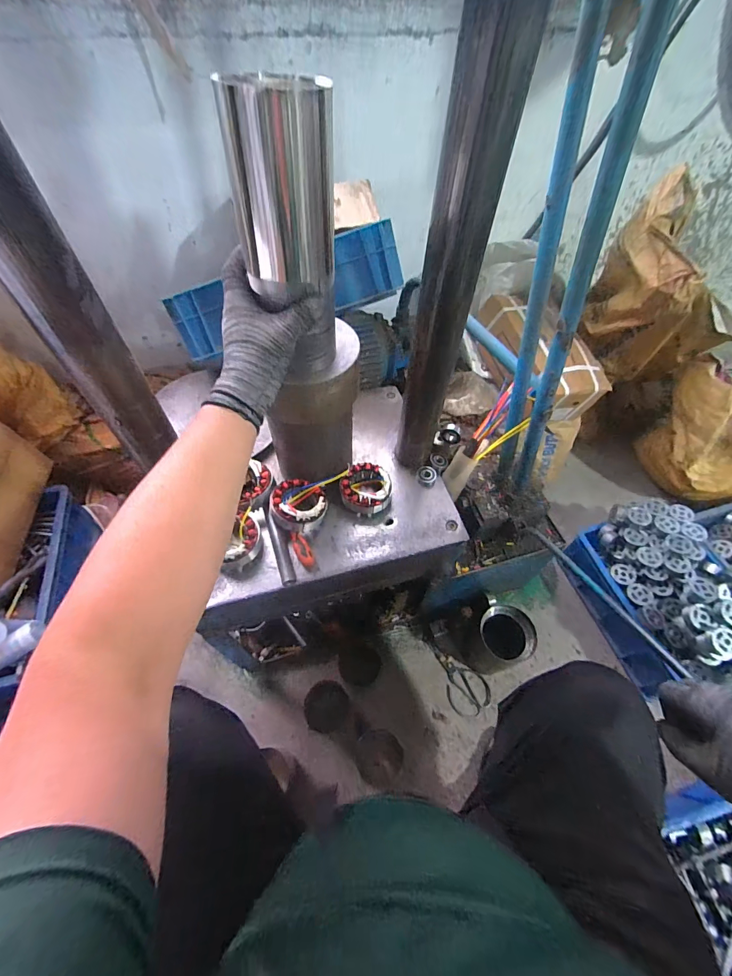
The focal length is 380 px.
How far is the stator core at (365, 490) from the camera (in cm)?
64.0
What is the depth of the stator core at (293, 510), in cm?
60.3
